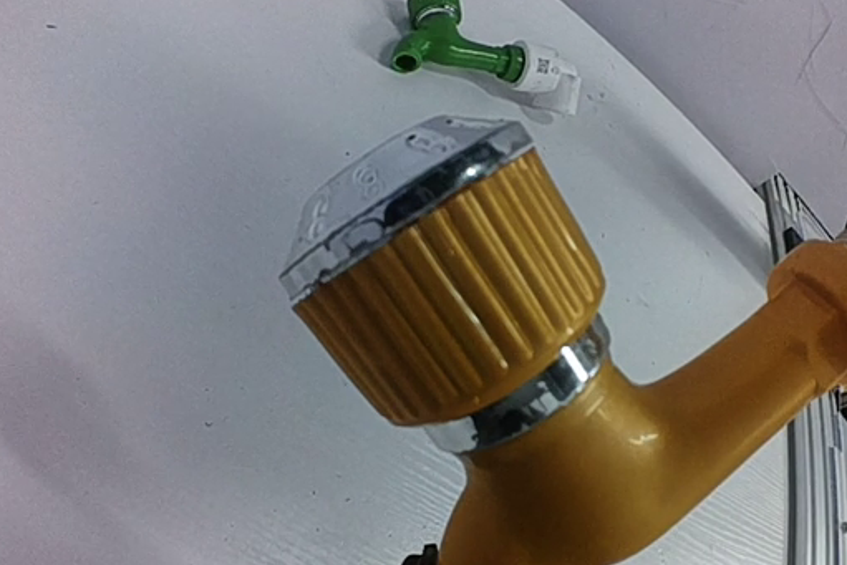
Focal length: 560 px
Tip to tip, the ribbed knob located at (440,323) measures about 3.3 cm.
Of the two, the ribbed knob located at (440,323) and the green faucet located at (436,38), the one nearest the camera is the ribbed knob.
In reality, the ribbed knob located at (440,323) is 2.1 cm wide.
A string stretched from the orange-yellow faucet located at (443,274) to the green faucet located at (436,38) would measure 34.3 cm.
